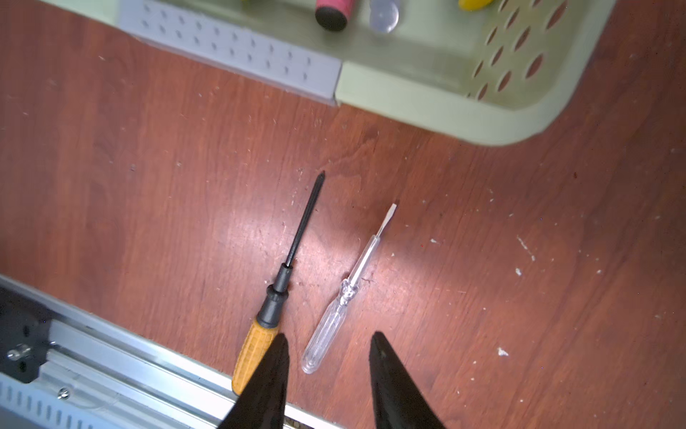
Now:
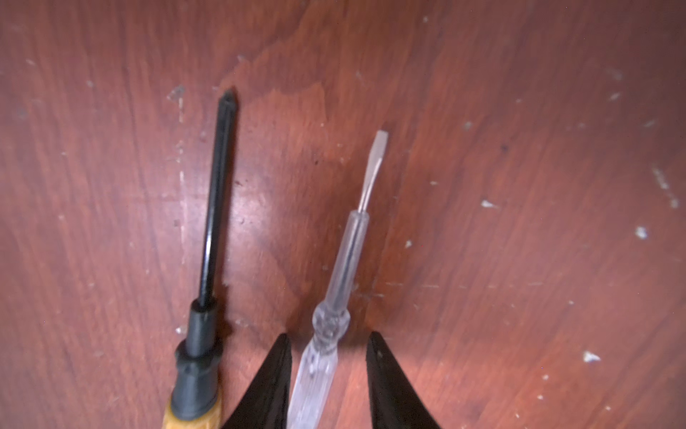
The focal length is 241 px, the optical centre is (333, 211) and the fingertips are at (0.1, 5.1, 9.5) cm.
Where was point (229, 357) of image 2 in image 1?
[287, 304]
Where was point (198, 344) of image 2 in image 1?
[281, 285]
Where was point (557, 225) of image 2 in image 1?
[471, 258]
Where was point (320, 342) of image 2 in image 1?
[340, 301]
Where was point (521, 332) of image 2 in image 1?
[456, 324]
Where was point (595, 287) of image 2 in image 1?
[497, 301]
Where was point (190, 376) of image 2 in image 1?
[272, 302]
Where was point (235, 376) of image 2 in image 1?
[287, 317]
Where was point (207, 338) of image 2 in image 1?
[285, 284]
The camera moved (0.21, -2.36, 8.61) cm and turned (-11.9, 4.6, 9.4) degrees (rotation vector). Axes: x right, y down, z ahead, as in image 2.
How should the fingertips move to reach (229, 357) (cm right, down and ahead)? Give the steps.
In image 1: (287, 304)
Lens distortion: small
Without the rotation = (287, 304) rotated by (11.9, -4.6, -9.4) degrees = (281, 259)
Disparity in y = 259 - 357 = -98 px
Pixels from centre = 259 - 211 = 48 px
Depth = (focal length * move down - pixels from centre * move ahead) / disparity = (241 * (-2.36) - 48 * 8.61) / (-98) = (-568.76 - 413.28) / (-98) = -982.04 / (-98) = 10.0 cm
Right of the camera: about -4.3 cm
Down from the camera: about 5.7 cm
Offset = (right, down, depth) - fingertips = (-4.3, 5.7, 10.0) - (0.1, 5.1, 9.5) = (-4.4, 0.6, 0.5) cm
If I closed now, would that point be between the fingertips? maybe
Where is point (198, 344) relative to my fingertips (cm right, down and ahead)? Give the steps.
In image 1: (281, 285)
Lens distortion: small
Without the rotation = (281, 285) rotated by (11.9, -4.6, -9.4) degrees = (272, 243)
Disparity in y = 243 - 344 = -101 px
Pixels from centre = 243 - 211 = 32 px
Depth = (focal length * move down - pixels from centre * move ahead) / disparity = (241 * (-2.36) - 32 * 8.61) / (-101) = (-568.76 - 275.52) / (-101) = -844.28 / (-101) = 8.4 cm
Right of the camera: about -4.7 cm
Down from the camera: about 4.3 cm
Offset = (right, down, depth) - fingertips = (-4.7, 4.3, 8.4) - (0.1, 5.1, 9.5) = (-4.8, -0.8, -1.1) cm
If I closed now, would that point be between the fingertips? maybe
